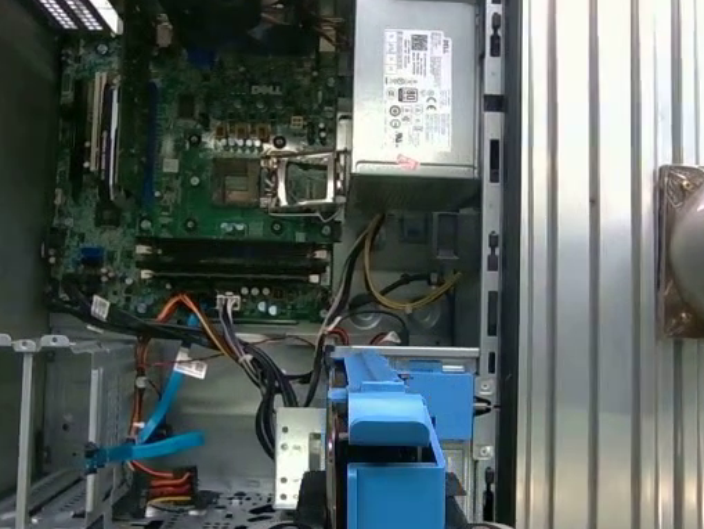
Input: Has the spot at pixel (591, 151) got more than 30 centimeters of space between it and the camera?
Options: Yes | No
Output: Yes
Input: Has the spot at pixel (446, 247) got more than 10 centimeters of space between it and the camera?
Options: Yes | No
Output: Yes
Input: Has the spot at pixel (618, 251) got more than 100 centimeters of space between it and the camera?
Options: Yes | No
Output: No
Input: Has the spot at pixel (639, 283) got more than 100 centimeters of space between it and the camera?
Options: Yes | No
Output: No
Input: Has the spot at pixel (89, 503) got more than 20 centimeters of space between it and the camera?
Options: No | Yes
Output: Yes
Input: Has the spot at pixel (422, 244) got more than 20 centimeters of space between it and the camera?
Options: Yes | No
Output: Yes
